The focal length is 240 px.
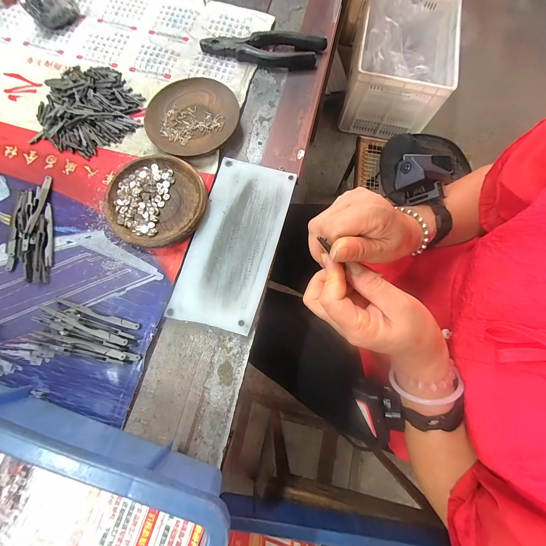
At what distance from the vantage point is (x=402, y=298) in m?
0.199

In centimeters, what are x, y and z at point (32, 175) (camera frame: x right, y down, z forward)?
(-30.1, -12.3, 30.6)

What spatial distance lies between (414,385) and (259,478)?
75.0 centimetres

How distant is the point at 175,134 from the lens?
0.309 metres

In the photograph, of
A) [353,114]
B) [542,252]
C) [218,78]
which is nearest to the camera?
[542,252]

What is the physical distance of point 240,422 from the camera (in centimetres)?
80.5

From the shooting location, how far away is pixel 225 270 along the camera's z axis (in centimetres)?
26.7

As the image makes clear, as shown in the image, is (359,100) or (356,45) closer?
(359,100)

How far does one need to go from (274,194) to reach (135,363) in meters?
0.238

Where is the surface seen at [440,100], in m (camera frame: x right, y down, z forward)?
(0.601, -0.621, 0.876)

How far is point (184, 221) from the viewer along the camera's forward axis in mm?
279

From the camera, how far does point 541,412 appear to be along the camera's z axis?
18.3cm

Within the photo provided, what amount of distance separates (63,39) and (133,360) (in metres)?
0.472

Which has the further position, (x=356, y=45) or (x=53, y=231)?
(x=356, y=45)

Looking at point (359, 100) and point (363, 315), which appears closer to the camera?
point (363, 315)

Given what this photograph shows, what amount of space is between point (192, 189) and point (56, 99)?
238 millimetres

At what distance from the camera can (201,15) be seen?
1.191ft

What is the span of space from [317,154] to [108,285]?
1023 millimetres

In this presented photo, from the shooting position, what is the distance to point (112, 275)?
276 millimetres

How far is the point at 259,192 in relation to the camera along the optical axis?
11.40 inches

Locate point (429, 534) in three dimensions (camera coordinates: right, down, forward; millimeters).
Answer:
(232, 387, 361)

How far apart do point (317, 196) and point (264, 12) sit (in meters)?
0.686

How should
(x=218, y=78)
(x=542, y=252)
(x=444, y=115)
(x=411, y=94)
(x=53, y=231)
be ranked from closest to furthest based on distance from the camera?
(x=542, y=252) → (x=53, y=231) → (x=218, y=78) → (x=411, y=94) → (x=444, y=115)
